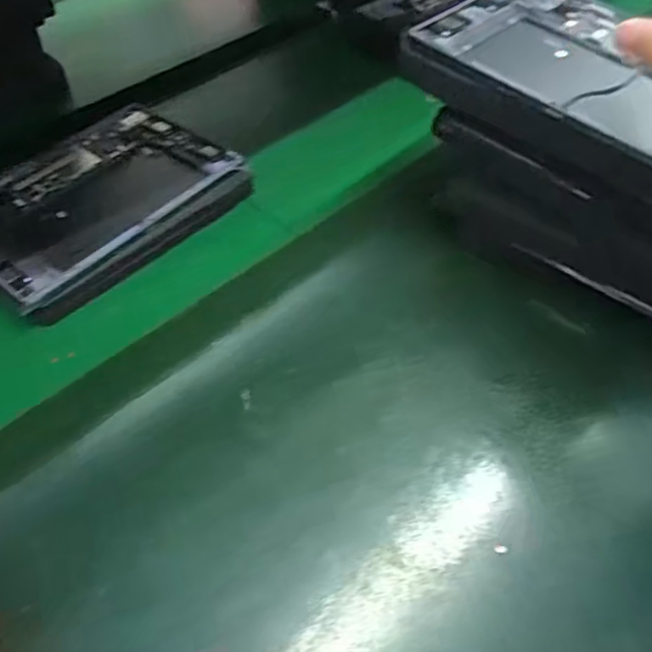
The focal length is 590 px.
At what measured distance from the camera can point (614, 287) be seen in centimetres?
48.7

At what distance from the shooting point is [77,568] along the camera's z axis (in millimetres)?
360

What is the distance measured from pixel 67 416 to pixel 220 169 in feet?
0.905

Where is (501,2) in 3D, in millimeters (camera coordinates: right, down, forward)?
(139, -265, 518)

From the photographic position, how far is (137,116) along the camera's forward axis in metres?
0.619

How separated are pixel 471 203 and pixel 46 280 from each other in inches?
14.24

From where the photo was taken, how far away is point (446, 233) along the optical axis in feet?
1.760

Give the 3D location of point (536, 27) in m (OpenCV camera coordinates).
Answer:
(0.162, -0.235, 0.501)

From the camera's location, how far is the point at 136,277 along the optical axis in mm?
507

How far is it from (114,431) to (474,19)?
1.399 ft

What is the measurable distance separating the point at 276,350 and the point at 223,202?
180 mm

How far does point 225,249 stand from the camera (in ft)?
1.834

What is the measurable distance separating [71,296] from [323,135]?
28.0 cm

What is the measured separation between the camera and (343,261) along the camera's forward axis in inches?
20.48

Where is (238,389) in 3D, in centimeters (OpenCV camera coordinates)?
(-6.7, 4.8, 43.4)

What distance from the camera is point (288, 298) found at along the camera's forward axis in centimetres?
48.7

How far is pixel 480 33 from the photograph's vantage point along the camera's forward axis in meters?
0.485
